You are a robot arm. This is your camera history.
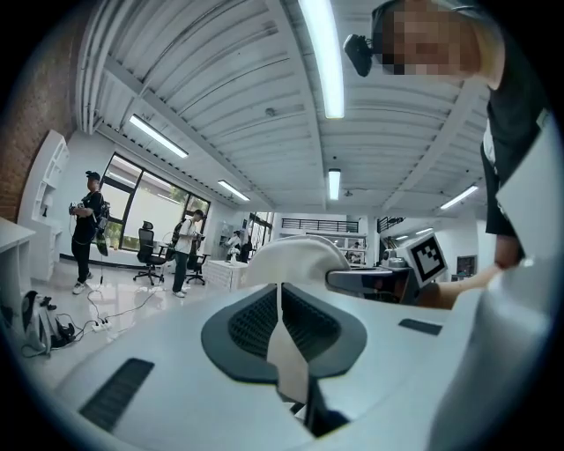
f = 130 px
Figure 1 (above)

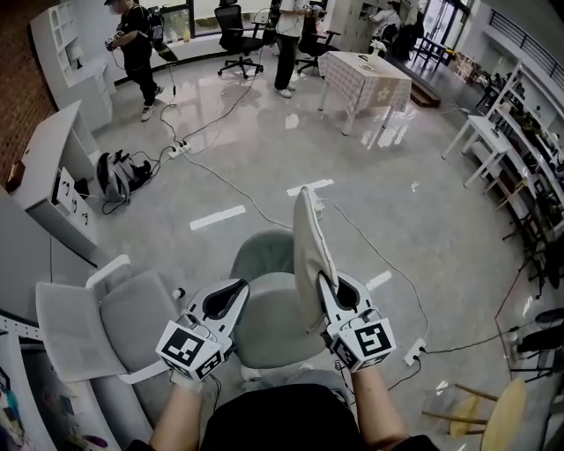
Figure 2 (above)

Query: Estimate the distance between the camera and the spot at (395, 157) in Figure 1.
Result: 1.62 m
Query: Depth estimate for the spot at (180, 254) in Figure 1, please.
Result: 1.89 m
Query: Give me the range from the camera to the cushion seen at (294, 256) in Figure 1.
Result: 0.21 m
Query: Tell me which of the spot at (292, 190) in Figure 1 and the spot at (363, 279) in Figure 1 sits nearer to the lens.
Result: The spot at (363, 279) in Figure 1
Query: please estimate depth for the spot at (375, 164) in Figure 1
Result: 1.94 m
